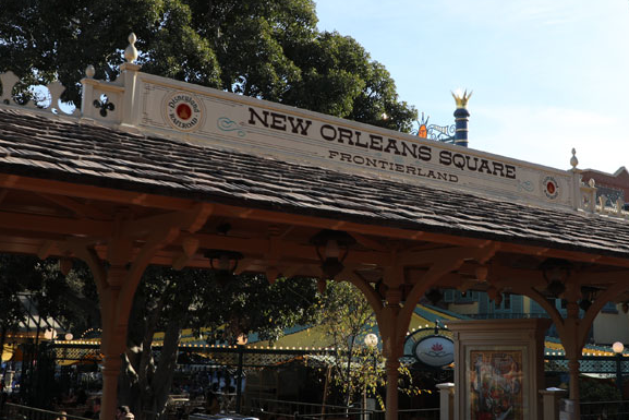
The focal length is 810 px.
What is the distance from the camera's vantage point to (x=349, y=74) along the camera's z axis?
1719 centimetres

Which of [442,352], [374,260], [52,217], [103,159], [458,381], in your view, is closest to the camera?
[103,159]

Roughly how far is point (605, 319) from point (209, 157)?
1207 inches

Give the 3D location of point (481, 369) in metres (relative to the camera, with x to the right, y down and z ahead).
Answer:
(2.24, 2.13, 10.74)

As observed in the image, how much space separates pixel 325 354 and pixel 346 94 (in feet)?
18.6

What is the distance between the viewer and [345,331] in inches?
686

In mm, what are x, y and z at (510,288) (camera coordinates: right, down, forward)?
(2742, 1096, 11141)

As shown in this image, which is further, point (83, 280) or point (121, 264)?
point (83, 280)

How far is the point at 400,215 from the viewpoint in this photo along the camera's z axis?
714 cm

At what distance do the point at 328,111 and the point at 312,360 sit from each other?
5.27 m

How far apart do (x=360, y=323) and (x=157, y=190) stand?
1201 cm

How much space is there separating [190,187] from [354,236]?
288cm

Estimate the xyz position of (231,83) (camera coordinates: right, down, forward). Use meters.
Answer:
(-1.67, -2.57, 16.45)

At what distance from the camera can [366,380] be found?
16911mm

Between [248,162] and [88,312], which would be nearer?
[248,162]

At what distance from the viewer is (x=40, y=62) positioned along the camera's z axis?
54.5ft

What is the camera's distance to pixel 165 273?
15.4 meters

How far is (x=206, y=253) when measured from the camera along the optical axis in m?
8.81

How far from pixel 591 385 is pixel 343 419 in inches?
325

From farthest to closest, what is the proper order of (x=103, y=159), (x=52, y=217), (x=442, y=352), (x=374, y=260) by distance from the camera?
(x=442, y=352)
(x=374, y=260)
(x=52, y=217)
(x=103, y=159)

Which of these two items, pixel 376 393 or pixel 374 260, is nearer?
pixel 374 260

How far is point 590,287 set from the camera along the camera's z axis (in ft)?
34.8

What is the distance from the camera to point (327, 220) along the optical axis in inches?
258
